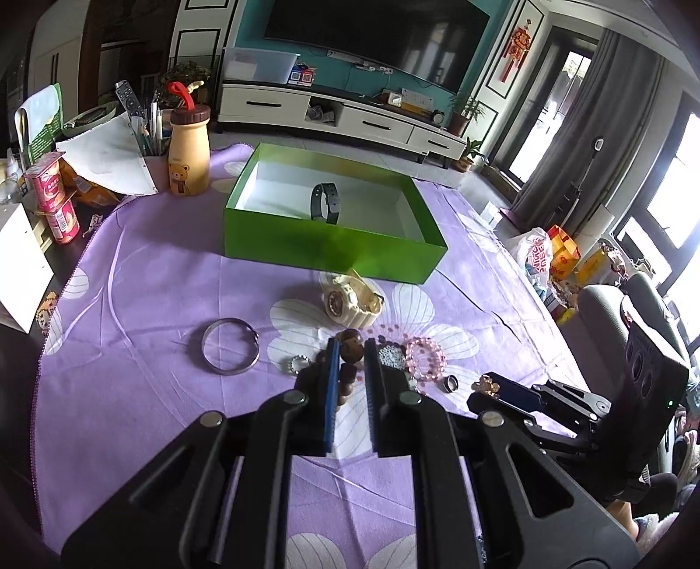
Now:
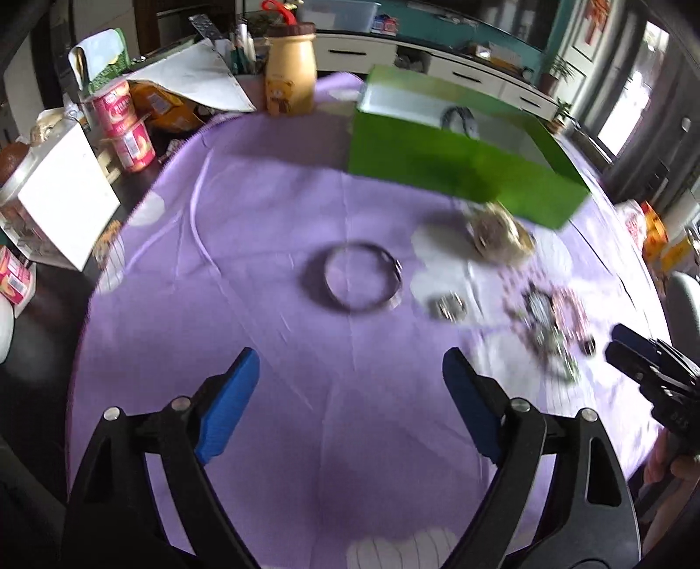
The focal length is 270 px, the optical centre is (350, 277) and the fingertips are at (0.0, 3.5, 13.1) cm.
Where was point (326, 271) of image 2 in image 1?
[204, 343]
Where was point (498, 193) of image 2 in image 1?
[356, 261]
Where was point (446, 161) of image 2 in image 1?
[307, 240]
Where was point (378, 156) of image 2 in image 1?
[245, 242]
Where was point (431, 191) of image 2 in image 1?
[293, 266]
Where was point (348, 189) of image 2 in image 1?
[224, 270]
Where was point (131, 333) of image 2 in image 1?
[73, 388]
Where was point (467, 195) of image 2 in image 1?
[326, 266]
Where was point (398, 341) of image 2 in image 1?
[256, 392]
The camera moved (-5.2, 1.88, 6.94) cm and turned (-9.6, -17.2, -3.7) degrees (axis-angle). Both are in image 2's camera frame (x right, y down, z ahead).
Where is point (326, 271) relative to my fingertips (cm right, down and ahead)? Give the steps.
Match in image 1: (204, 343)
Lens distortion: too large to triangulate
Depth ≈ 19.8 cm
Right of the camera = (x − centre x) × depth ÷ focal length = (326 − 350) × 19.8 ÷ 270 = -1.8 cm
Down from the camera = (y − centre y) × depth ÷ focal length = (271 − 277) × 19.8 ÷ 270 = -0.4 cm
Offset = (right, down, depth) − fingertips = (-1.8, -0.4, 19.8) − (0.0, 3.5, 13.1) = (-1.8, -3.9, 6.7) cm
Would closing now pinch that exact spot? no
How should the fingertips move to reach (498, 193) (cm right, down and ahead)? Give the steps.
Match in image 1: (356, 261)
Lens distortion: too large to triangulate
Depth ≈ 24.3 cm
Right of the camera ≈ 15.7 cm
Down from the camera ≈ -8.9 cm
Offset = (right, down, depth) − fingertips = (15.7, -8.9, 24.3) − (0.0, 3.5, 13.1) = (15.7, -12.4, 11.2) cm
Would closing now pinch that exact spot? no
